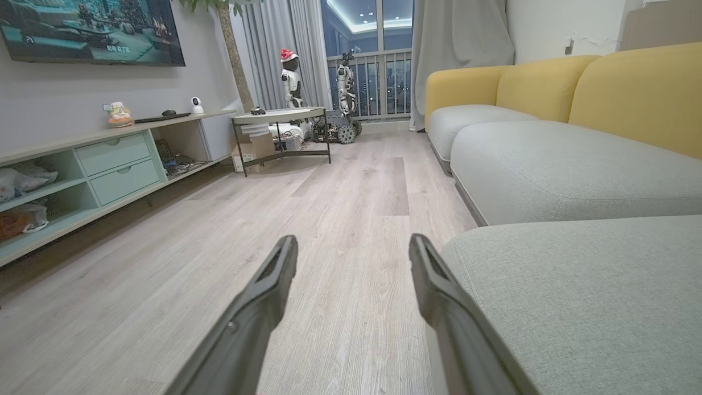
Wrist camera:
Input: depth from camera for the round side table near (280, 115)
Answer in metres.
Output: 2.17
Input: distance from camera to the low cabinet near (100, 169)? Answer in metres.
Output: 1.38
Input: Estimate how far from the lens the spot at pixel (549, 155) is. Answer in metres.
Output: 0.87
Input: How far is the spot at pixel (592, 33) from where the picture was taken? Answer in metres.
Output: 1.73
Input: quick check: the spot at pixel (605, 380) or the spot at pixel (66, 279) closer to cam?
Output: spot at pixel (605, 380)
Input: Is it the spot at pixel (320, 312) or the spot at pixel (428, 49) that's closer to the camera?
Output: spot at pixel (320, 312)
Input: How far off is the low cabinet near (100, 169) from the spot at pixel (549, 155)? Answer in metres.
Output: 1.92
